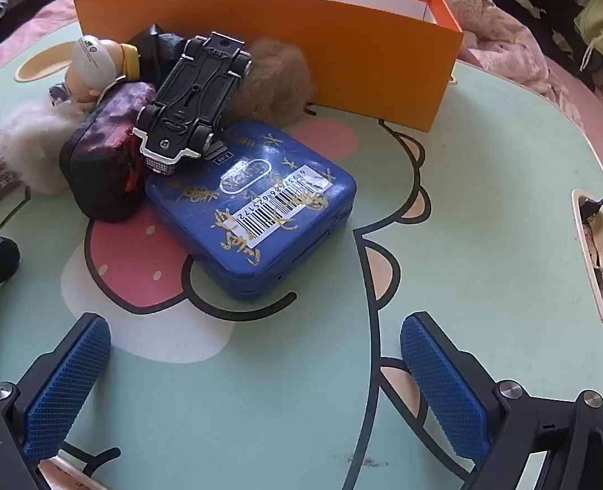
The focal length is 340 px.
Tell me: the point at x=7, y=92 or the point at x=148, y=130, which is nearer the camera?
the point at x=148, y=130
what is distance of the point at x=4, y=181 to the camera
around 5.1 in
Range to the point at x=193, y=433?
around 3.9 in
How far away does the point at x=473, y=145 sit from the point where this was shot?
around 7.5 in
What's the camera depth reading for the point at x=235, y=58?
around 4.9 in
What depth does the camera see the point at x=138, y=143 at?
around 4.7 in
